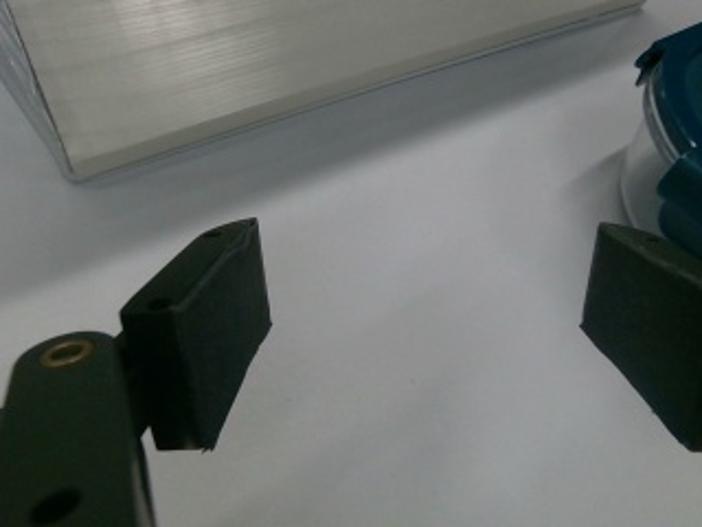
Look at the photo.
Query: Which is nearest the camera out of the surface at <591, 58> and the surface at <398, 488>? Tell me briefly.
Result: The surface at <398, 488>, it seems.
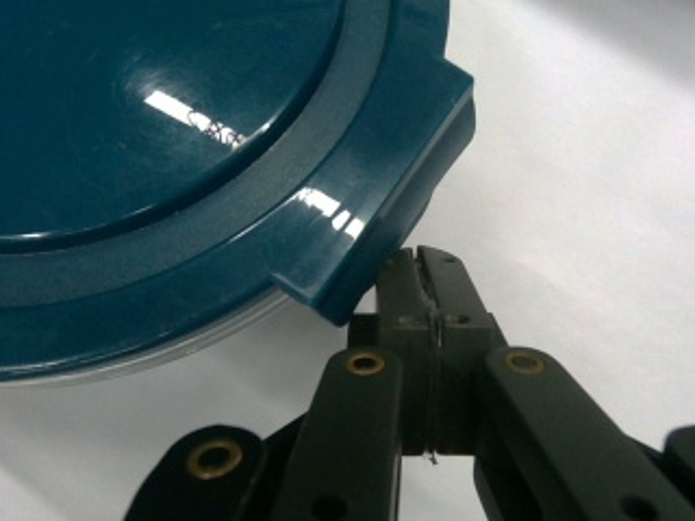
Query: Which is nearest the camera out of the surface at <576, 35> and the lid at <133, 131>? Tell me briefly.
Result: The lid at <133, 131>, it seems.
